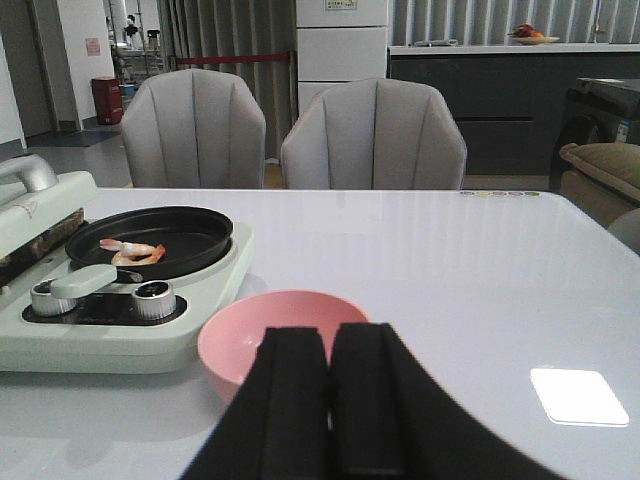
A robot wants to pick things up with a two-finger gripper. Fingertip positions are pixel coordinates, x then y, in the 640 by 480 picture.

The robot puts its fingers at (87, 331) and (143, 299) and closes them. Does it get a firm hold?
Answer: No

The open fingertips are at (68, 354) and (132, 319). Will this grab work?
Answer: No

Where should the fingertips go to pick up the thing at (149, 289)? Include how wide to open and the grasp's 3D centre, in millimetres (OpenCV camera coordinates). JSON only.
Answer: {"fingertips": [[119, 312], [189, 299]], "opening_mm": 54, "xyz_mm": [-132, 63, 403]}

